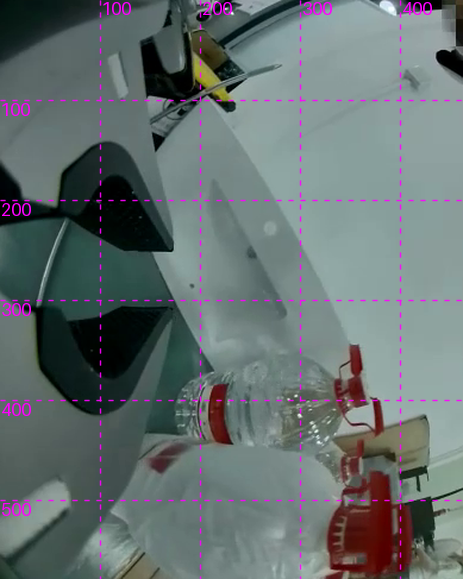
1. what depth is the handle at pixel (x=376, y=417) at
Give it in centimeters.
~25.8 cm
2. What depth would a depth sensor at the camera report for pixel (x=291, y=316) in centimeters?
~45.0 cm
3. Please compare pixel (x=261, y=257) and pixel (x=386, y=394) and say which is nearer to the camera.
pixel (x=261, y=257)
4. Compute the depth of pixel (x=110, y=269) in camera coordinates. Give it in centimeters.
~53.4 cm
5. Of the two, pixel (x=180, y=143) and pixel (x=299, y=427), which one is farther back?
pixel (x=180, y=143)
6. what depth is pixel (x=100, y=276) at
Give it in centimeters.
~50.2 cm
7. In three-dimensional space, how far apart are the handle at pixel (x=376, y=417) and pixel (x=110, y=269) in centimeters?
~80.7 cm
